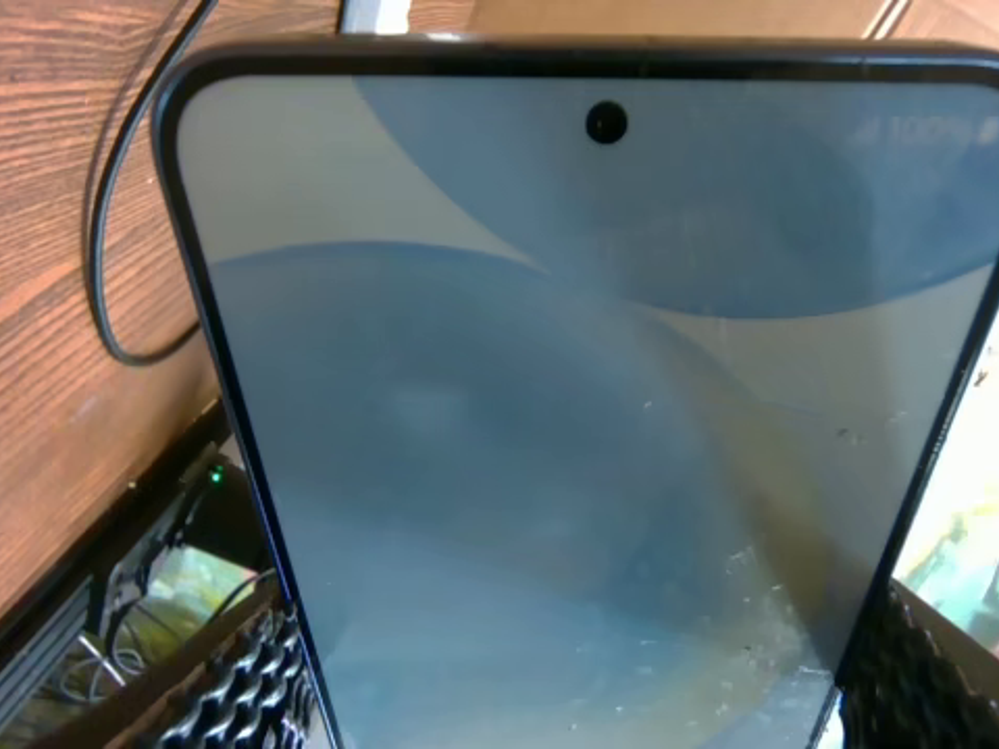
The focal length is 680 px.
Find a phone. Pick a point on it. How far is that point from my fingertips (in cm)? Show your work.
Where the fingertips would meet: at (546, 614), depth ≈ 9.5 cm
Phone: at (600, 271), depth ≈ 6.2 cm
Ahead = object depth − fingertip depth = 6.2 − 9.5 = -3.3 cm
Right of the fingertips ≈ 0.5 cm
Down from the fingertips ≈ -4.3 cm
Straight-line distance = √(ahead² + right² + down²) = √((-3.3)² + 0.5² + (-4.3)²) = 5.4 cm
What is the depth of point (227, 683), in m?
0.072
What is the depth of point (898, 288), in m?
0.063
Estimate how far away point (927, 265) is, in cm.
6.2
